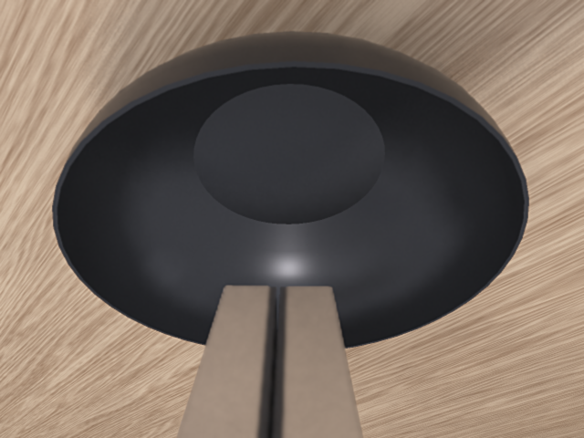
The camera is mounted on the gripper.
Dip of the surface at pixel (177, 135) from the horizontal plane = 29 deg
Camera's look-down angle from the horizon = 40 deg
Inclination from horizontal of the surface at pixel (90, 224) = 69 deg
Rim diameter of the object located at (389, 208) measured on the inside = 15.0 cm
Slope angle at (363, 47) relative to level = 79 deg
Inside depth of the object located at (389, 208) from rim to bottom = 4.7 cm
